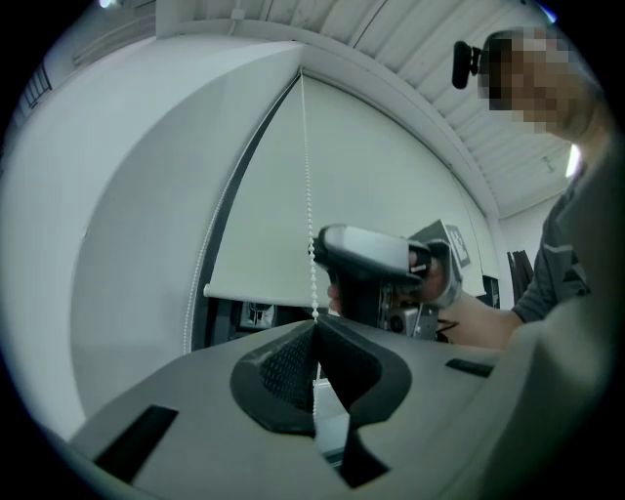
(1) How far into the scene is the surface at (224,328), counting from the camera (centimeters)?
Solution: Approximately 25.6 cm
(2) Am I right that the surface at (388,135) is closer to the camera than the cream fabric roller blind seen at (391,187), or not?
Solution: No
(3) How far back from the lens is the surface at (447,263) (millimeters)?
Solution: Approximately 124 mm
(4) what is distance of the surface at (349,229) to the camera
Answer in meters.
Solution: Approximately 0.123 m
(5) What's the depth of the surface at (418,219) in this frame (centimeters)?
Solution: Approximately 48.1 cm
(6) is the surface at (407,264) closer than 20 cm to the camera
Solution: Yes
